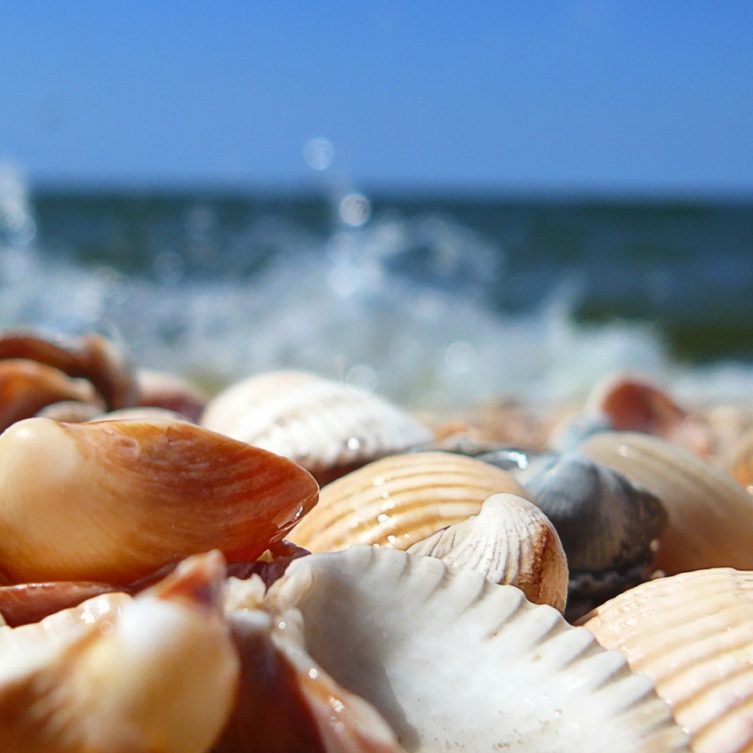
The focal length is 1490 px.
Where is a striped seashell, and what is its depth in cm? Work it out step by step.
Pixel: (401, 502)
Endpoints: (289, 535), (509, 474)
Apparent size = sqrt((509 - 289)^2 + (535 - 474)^2) = 228 px
Real size ≈ 2.0 cm
Distance from the camera = focal length * real size / apparent size = 1490 * 2.0 / 228 = 13.1 cm
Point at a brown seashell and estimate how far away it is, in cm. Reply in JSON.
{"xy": [122, 499], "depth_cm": 10.7}
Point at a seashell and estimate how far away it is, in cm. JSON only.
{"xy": [61, 707], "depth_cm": 8.5}
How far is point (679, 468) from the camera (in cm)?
15.3
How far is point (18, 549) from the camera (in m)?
0.110
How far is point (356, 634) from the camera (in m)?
0.103
